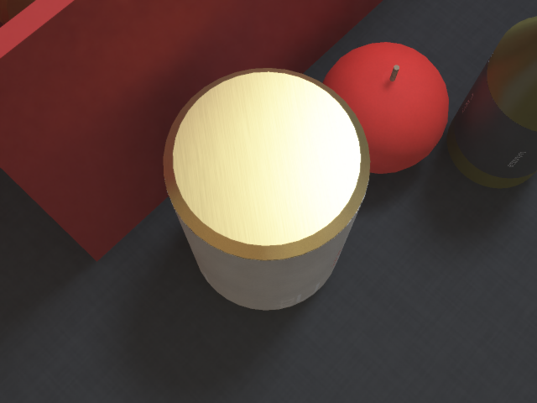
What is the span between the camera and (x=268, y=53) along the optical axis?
12.29 inches

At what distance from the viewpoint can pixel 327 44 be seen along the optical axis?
36.6 cm

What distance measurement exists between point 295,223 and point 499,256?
0.508 ft

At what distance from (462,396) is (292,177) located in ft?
0.506

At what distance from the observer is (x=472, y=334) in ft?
1.057

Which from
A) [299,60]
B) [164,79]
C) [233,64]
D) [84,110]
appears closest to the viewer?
[84,110]

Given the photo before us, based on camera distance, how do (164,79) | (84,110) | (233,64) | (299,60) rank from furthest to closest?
(299,60) > (233,64) > (164,79) > (84,110)

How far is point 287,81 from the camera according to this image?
243 millimetres

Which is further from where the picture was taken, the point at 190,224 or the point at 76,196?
the point at 76,196

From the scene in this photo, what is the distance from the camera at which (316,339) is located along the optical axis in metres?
0.321

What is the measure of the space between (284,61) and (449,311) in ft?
0.487

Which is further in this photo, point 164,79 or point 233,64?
point 233,64

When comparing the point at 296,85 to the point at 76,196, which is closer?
the point at 296,85

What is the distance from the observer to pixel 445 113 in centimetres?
31.2

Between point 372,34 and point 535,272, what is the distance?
157 millimetres

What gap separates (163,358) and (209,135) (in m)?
0.132

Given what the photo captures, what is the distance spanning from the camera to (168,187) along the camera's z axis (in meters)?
0.233

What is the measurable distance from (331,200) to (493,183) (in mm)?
147

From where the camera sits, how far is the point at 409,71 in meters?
0.303

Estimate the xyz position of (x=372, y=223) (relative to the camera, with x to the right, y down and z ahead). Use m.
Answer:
(0.053, 0.011, 0.340)

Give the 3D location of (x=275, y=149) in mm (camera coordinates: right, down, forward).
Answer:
(3, -18, 234)

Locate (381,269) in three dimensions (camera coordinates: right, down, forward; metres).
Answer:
(0.057, 0.034, 0.332)

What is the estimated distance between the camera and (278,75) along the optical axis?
0.243 metres
